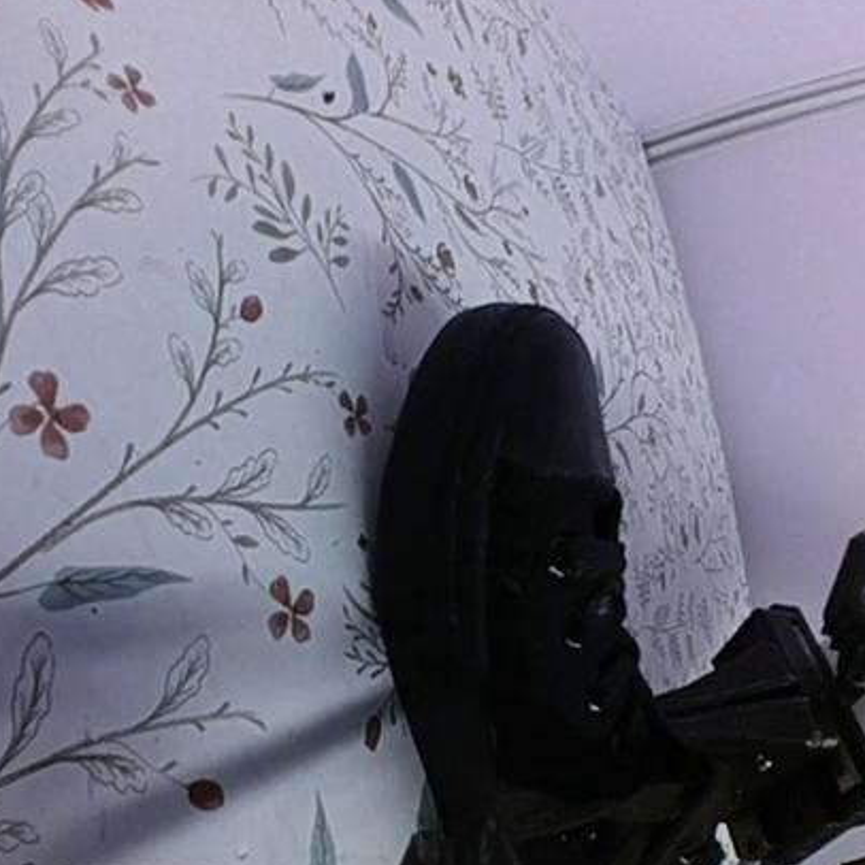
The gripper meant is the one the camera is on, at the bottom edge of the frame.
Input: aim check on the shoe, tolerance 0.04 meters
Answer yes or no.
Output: no
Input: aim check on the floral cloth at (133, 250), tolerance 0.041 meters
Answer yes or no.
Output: no
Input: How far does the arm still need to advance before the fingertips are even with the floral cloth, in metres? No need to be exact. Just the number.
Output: 0.07
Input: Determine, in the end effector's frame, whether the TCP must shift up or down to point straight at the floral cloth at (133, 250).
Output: up
